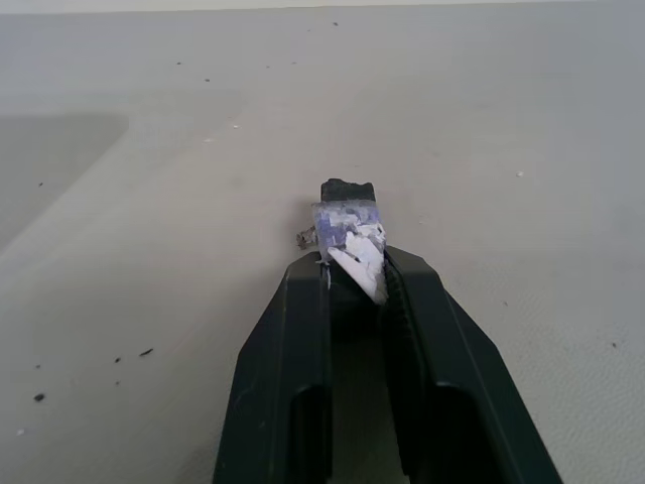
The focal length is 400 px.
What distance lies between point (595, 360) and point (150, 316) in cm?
10.7

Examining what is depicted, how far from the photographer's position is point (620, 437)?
3.15 inches

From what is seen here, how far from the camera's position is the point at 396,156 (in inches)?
5.53

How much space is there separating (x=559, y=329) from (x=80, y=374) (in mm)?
114

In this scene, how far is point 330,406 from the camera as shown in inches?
2.40

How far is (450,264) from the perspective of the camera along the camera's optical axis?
11.0 cm

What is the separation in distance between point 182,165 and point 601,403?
13.8 centimetres

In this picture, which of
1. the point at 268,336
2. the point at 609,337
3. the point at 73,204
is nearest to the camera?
the point at 268,336

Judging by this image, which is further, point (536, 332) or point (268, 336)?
point (536, 332)

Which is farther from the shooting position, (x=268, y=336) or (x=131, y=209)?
(x=131, y=209)

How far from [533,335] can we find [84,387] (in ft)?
0.346

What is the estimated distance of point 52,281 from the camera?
0.357ft

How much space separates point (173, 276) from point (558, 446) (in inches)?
3.88

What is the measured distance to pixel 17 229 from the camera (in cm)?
12.3

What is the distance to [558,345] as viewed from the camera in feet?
0.307

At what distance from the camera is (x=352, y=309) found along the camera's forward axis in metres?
0.083

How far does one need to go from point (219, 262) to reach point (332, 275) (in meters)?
0.041

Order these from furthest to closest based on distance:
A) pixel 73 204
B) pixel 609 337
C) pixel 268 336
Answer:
pixel 73 204 > pixel 609 337 > pixel 268 336

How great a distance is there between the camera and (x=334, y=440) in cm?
7.3

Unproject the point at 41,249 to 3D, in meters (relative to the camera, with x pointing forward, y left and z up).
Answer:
(0.117, 0.082, -0.002)

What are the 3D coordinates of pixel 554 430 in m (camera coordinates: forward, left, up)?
(0.081, -0.049, -0.039)

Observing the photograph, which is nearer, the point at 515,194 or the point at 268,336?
the point at 268,336

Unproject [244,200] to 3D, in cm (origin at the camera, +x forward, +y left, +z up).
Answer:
(12.8, 2.3, 1.3)
